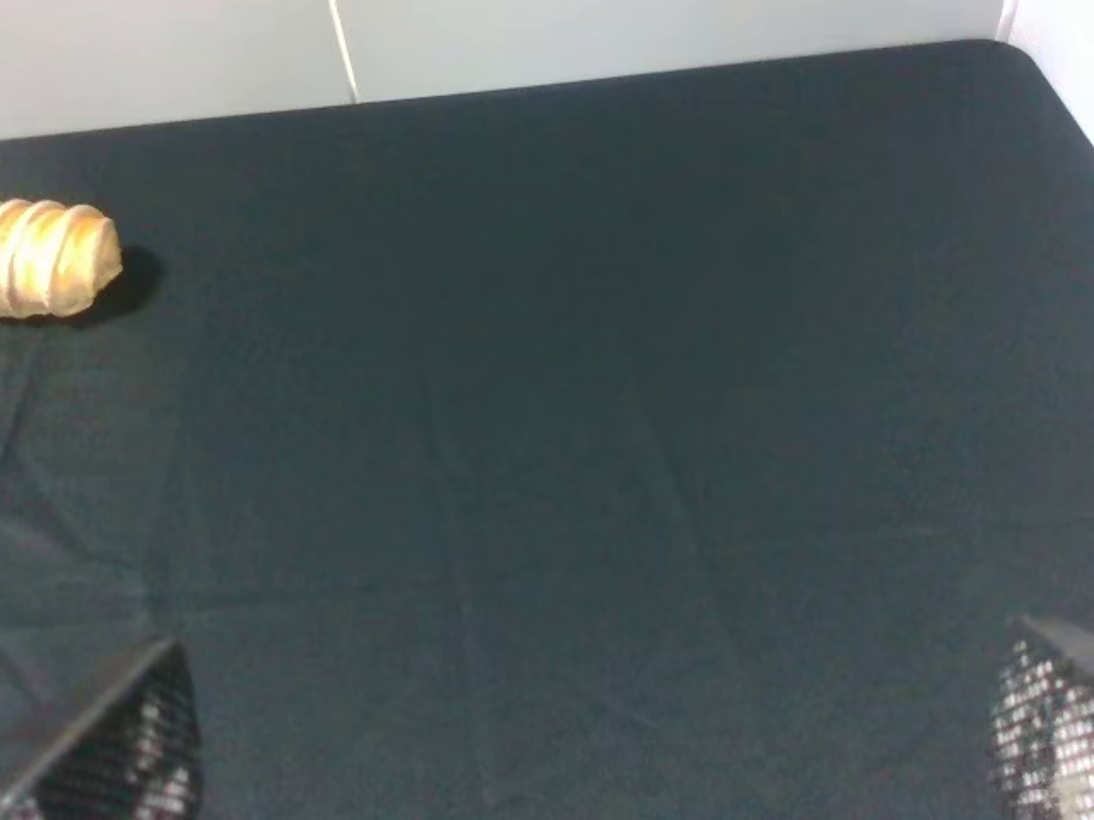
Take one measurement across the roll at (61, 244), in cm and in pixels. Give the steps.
True size ≈ 5.7 cm
Edges: (61, 204), (61, 316)
Size in pixels = 316 - 204 = 112 px
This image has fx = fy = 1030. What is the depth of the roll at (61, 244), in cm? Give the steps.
Distance = focal length * true size / size in pixels = 1030 * 5.7 / 112 = 52.4 cm
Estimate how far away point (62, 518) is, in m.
0.444
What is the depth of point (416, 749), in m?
0.360
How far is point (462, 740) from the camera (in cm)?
36.1
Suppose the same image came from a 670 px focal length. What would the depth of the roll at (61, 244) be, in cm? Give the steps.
Distance = focal length * true size / size in pixels = 670 * 5.7 / 112 = 34.1 cm
